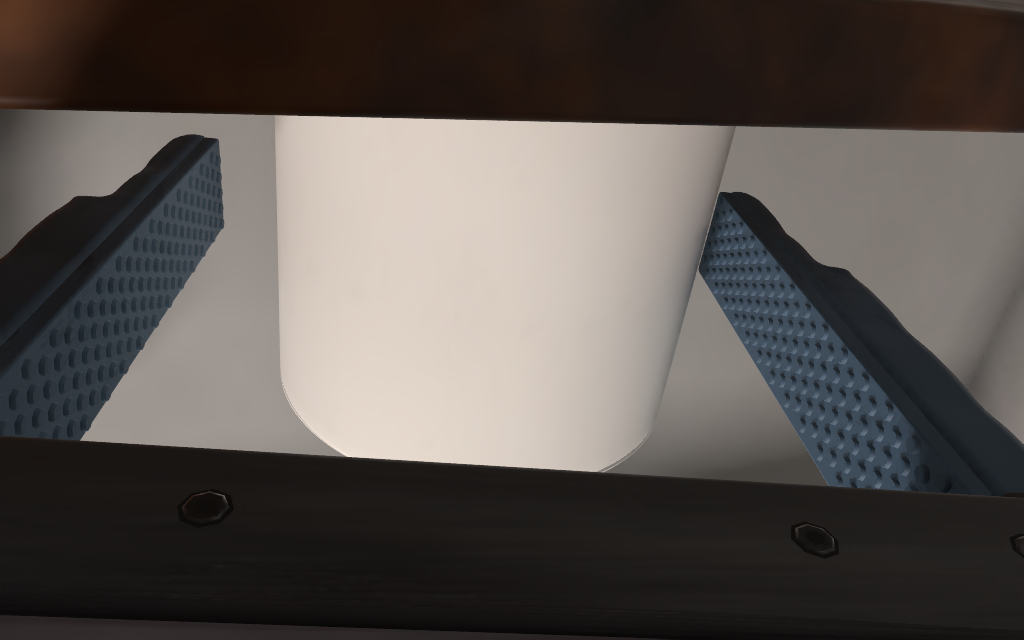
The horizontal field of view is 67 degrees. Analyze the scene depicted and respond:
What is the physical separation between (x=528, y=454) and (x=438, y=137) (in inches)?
3.01

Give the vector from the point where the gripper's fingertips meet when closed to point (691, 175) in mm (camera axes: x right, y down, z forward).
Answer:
(48, 0, -44)

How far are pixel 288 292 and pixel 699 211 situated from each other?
0.322ft

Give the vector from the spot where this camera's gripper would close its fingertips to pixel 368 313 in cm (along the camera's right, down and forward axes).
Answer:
(-2.0, 2.8, -4.0)

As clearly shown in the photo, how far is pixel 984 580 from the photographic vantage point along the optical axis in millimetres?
75

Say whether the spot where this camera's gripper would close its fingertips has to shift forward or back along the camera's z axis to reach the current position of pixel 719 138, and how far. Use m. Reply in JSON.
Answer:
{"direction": "back", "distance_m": 0.041}

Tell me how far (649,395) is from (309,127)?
0.338ft

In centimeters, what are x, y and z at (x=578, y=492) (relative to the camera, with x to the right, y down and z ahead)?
(0.7, 1.8, 7.9)

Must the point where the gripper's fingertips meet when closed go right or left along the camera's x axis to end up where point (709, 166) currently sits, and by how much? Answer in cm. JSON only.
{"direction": "right", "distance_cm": 5.3}

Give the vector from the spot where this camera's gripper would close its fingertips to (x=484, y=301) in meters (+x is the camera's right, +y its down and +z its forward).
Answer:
(0.005, 0.026, -0.048)

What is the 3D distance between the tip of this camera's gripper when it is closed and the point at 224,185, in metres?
0.09

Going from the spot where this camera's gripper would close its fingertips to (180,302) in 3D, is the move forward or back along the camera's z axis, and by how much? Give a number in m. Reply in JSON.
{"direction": "forward", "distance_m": 0.050}

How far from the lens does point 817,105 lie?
11.9cm

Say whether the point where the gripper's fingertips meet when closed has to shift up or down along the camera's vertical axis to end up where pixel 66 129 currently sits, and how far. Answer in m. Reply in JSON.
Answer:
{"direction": "up", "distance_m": 0.024}

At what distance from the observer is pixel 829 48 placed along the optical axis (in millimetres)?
114

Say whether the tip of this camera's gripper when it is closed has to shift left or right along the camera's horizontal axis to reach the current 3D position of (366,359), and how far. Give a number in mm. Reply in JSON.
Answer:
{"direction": "left", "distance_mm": 22}

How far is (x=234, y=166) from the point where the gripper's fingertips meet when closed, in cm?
8.5

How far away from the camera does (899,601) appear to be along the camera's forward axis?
0.07 m

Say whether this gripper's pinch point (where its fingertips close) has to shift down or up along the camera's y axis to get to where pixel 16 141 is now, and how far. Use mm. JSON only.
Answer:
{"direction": "up", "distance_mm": 20}

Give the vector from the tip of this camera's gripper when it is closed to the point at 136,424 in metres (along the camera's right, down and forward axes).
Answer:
(-0.122, 0.066, 0.066)
